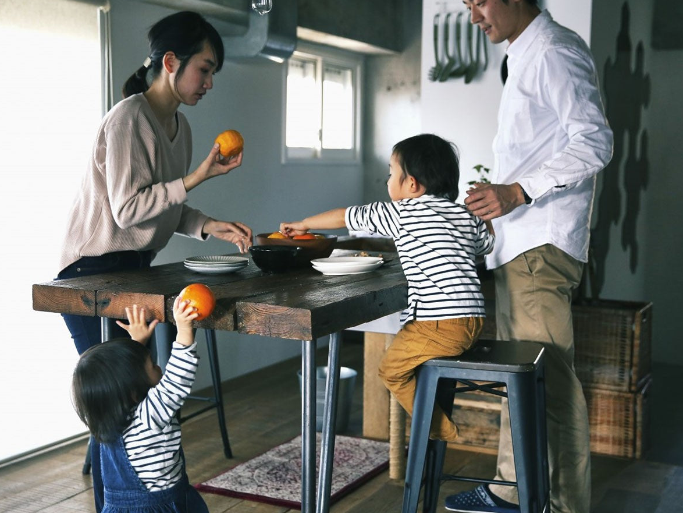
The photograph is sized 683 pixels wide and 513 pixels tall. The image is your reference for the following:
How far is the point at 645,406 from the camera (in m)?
3.53

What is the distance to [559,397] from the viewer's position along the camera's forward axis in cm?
252

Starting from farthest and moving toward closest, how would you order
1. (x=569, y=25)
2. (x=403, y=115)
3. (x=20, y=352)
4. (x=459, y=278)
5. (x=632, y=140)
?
1. (x=403, y=115)
2. (x=632, y=140)
3. (x=569, y=25)
4. (x=20, y=352)
5. (x=459, y=278)

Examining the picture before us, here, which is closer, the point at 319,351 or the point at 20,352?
the point at 20,352

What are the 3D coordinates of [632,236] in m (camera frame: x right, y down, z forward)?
(1.86, -0.13, 5.37)

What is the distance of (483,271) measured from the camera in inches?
134

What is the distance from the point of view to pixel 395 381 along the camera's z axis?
2.31 m

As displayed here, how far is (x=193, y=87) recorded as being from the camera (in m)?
2.60

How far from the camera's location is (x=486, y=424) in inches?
139

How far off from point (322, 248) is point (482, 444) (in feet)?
4.79

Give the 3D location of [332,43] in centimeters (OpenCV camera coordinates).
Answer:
(-6, -147, 583)

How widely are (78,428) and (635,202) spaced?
3.63m

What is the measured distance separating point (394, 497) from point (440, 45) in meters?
2.62

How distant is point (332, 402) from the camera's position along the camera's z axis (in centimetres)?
228

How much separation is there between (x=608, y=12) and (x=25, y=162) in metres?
3.54

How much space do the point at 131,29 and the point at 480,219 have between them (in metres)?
2.34

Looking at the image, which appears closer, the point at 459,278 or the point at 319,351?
the point at 459,278

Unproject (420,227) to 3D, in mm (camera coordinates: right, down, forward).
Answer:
(209, -76, 2203)

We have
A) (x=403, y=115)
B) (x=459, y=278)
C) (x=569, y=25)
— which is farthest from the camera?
(x=403, y=115)

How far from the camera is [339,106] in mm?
6256

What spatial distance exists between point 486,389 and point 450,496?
76cm

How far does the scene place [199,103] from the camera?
4.41 metres

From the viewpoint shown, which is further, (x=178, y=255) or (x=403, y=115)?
(x=403, y=115)
